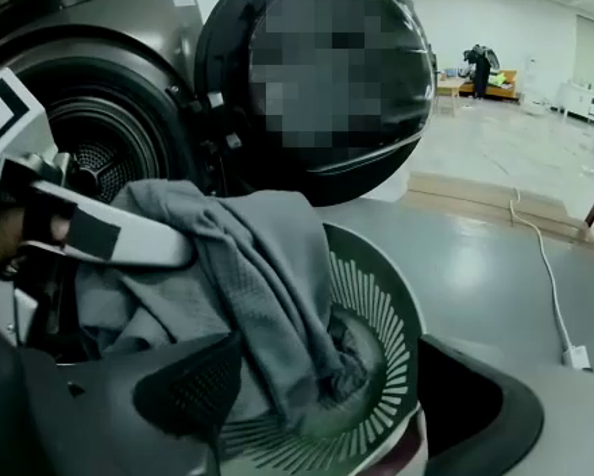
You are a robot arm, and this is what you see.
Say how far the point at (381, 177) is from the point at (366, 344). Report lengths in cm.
Approx. 38.7 centimetres
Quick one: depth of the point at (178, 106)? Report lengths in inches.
Approx. 10.6 inches
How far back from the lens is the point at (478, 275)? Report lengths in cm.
Approx. 42.0 centimetres
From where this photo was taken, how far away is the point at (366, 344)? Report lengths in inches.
Approx. 16.2 inches
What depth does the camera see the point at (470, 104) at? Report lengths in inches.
Approx. 107.6 inches
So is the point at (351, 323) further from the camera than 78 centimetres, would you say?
No
